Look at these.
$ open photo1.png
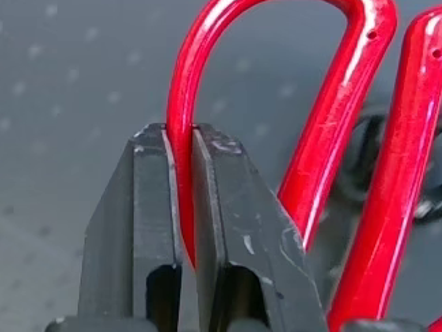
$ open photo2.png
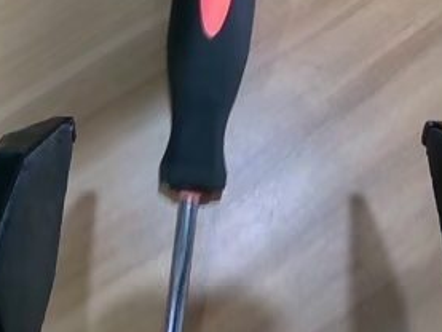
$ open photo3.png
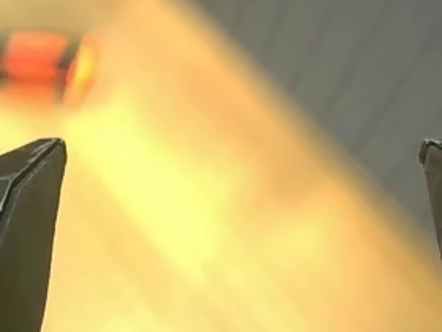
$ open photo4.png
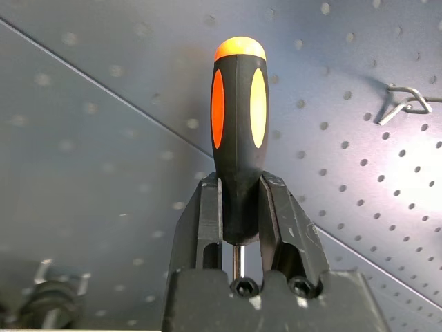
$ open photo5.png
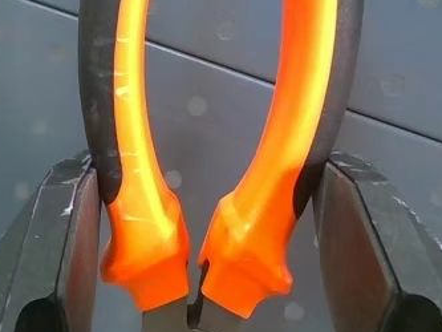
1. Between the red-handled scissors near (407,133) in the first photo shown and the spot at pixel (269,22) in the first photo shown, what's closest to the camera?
The red-handled scissors near (407,133) in the first photo shown.
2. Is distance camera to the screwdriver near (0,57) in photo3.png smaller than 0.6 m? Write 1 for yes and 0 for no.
1
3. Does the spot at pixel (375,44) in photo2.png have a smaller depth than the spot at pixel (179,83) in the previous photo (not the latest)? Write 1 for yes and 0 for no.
0
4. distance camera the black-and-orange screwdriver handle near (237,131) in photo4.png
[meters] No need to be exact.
~0.11 m.
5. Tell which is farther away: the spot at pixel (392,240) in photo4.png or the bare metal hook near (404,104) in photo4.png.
The spot at pixel (392,240) in photo4.png.
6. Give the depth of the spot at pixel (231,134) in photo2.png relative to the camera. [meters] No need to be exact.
~0.18 m.
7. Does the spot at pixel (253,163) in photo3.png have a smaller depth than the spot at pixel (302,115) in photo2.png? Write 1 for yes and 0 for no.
0
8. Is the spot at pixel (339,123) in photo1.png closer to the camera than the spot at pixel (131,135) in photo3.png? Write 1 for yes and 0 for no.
1
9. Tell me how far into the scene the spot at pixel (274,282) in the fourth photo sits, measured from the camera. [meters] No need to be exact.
~0.06 m.
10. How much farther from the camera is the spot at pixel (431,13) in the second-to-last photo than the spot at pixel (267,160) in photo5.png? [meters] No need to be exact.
0.04 m.
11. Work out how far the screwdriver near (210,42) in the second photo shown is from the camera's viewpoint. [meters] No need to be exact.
~0.16 m.
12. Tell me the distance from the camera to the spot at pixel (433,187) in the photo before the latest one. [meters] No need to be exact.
~0.23 m.
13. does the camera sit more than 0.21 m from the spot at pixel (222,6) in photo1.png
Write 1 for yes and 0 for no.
0
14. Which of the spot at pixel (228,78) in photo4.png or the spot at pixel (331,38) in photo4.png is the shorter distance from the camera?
The spot at pixel (228,78) in photo4.png.
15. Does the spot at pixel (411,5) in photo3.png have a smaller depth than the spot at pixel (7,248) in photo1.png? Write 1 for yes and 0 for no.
1
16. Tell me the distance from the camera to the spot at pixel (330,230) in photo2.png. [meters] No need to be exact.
~0.18 m.
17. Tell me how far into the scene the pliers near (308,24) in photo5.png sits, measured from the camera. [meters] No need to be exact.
~0.12 m.
